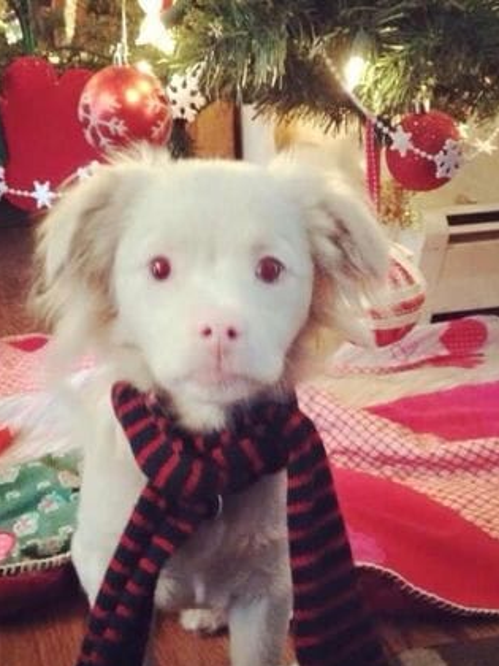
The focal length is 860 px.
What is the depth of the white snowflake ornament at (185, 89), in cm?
113.7
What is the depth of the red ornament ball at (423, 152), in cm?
112.8
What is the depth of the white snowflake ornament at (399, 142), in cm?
113.0
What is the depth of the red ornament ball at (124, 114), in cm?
103.2
